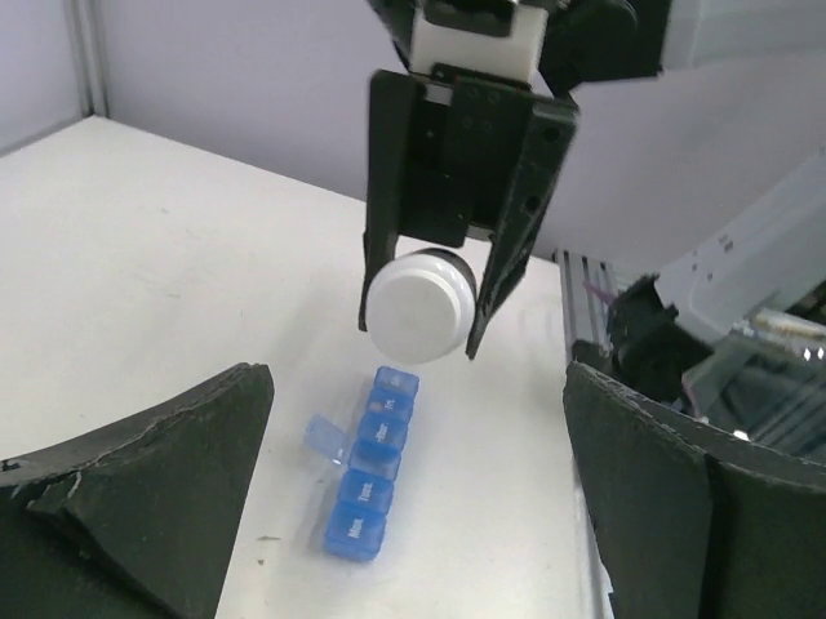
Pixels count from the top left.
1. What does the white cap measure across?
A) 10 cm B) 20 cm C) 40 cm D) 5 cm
D
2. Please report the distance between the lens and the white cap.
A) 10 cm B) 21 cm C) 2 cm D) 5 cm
B
